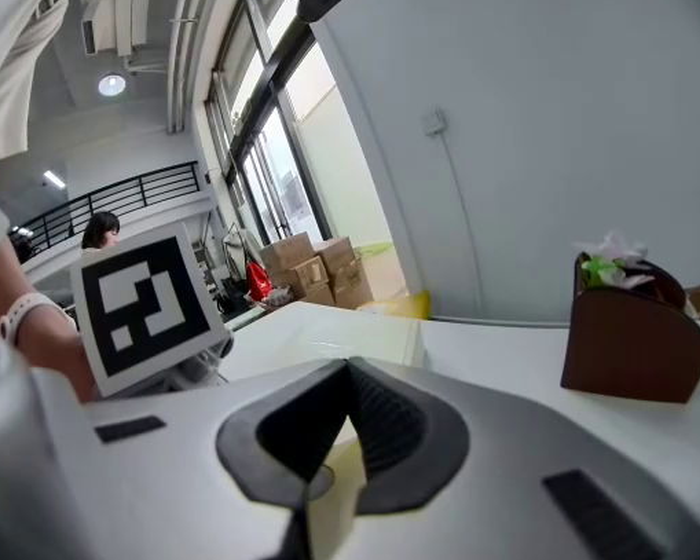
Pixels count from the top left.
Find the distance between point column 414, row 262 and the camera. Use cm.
96.0 centimetres
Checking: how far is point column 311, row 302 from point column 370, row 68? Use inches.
47.6 inches
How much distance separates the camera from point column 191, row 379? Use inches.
3.4 inches
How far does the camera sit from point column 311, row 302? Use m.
1.158 metres
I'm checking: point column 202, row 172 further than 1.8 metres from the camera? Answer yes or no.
Yes
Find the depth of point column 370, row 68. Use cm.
64.0 centimetres
